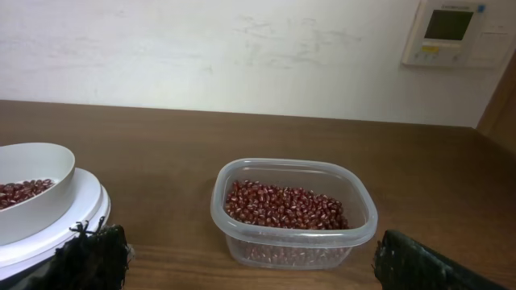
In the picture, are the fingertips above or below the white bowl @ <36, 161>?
Below
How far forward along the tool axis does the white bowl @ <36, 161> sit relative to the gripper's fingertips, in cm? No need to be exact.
About 19 centimeters
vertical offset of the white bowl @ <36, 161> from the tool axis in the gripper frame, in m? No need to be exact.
Down by 0.07 meters
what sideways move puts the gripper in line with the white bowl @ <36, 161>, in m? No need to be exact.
Left by 0.25 meters
